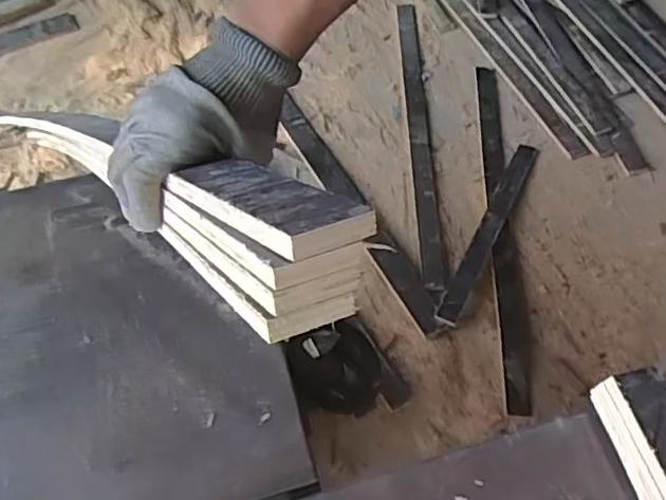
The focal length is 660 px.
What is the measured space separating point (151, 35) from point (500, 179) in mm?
1090

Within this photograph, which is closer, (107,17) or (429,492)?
(429,492)

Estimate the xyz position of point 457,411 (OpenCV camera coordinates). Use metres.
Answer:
(0.252, 0.327, 1.340)

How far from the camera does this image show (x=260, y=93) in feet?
1.43

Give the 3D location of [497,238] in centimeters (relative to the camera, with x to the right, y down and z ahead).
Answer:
(39.8, -2.9, 157.7)

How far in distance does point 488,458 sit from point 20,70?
5.626 feet

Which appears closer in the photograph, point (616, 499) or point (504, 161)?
point (616, 499)

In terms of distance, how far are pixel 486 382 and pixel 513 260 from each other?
325 mm

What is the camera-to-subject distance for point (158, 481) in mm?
577

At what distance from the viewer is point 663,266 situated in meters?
1.56

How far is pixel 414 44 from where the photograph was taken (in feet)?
6.76

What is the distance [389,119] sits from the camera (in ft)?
6.04

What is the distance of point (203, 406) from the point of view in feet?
1.96

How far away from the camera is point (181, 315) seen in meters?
0.63

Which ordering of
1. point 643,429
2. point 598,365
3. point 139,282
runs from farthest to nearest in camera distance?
1. point 598,365
2. point 139,282
3. point 643,429

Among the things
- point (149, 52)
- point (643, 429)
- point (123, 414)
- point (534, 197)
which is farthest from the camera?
point (149, 52)

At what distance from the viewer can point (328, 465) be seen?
1226mm

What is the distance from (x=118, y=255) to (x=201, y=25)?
150.2cm

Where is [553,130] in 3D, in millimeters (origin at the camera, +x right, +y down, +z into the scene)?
(611, -332, 1791)

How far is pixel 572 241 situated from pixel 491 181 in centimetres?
25.6

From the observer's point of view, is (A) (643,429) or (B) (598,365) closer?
(A) (643,429)

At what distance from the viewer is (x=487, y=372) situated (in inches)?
55.33

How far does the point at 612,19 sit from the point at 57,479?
2.06 metres
